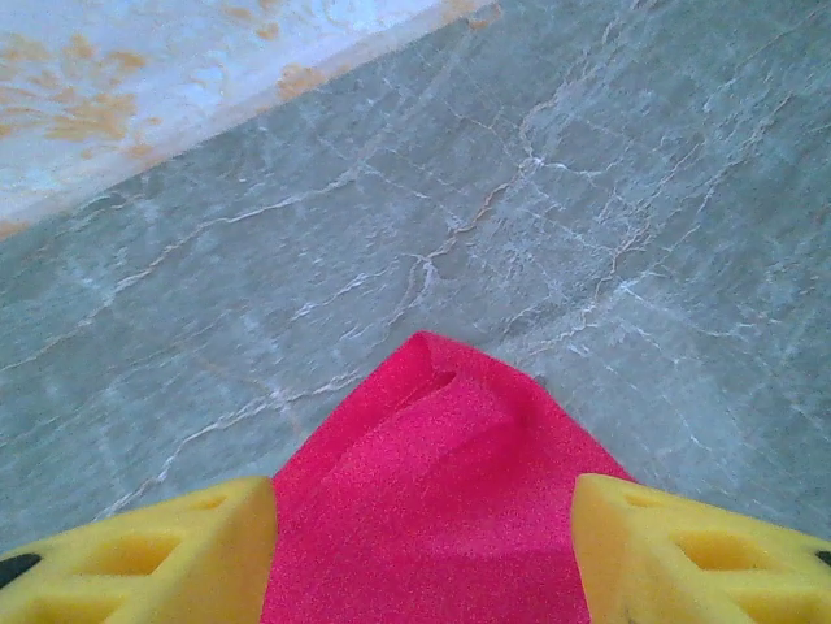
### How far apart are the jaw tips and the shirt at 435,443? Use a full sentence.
Right now, the shirt at 435,443 is 0.054 metres from the gripper tips.

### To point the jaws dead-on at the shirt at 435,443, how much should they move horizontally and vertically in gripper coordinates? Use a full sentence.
To line the gripper up with the shirt at 435,443 in its own frame, it should move 0.004 metres to the right and 0.027 metres down.

